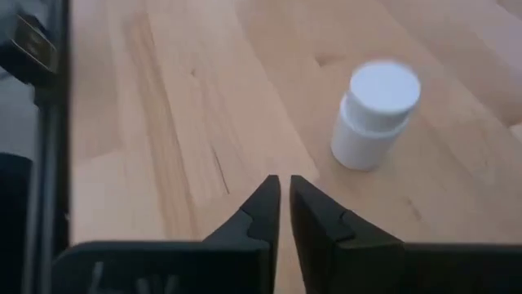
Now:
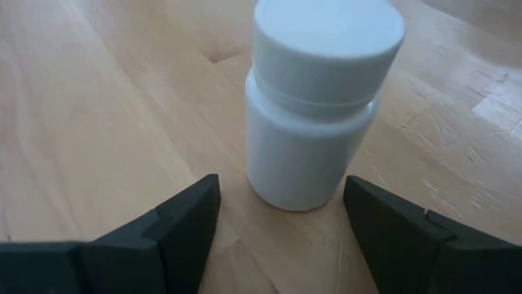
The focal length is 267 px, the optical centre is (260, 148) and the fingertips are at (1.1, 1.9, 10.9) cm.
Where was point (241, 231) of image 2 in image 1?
[321, 172]
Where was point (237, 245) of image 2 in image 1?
[318, 179]
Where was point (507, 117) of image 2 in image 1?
out of view
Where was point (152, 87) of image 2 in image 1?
[279, 80]
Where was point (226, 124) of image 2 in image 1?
[323, 111]
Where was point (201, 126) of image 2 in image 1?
[308, 110]
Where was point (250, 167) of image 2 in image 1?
[336, 145]
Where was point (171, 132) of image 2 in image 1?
[290, 112]
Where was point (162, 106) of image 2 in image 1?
[285, 94]
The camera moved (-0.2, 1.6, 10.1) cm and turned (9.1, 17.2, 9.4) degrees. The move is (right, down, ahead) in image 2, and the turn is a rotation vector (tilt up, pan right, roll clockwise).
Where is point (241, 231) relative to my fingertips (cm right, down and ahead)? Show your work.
Match in image 1: (321, 172)
Lens distortion: small
Without the rotation = (321, 172) rotated by (-9.1, -17.2, -9.4) degrees = (247, 211)
Disparity in y = 211 - 231 = -20 px
Pixels from centre = 211 - 148 = 63 px
Depth = (focal length · move down - pixels from centre · move ahead) / disparity = (267 · 1.6 - 63 · 10.1) / (-20) = (427.2 - 636.3) / (-20) = -209.1 / (-20) = 10.5 cm
Right of the camera = (x - centre x) · depth / focal length = (241 - 260) · 10.5 / 267 = -0.7 cm
Down from the camera = (y - centre y) · depth / focal length = (231 - 148) · 10.5 / 267 = 3.3 cm
From the fingertips = (right, down, depth) - fingertips = (-0.7, 3.3, 10.5) - (1.1, 1.9, 10.9) = (-1.8, 1.4, -0.4) cm
Between the fingers? maybe
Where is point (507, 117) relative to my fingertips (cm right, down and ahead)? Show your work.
Match in image 1: out of view, so can't triangulate
Depth by eye ≈ 14.8 cm
Right of the camera ≈ 13.9 cm
Down from the camera ≈ -1.8 cm
From the fingertips = (right, down, depth) - fingertips = (13.9, -1.8, 14.8) - (1.1, 1.9, 10.9) = (12.8, -3.7, 3.9) cm
Between the fingers? no
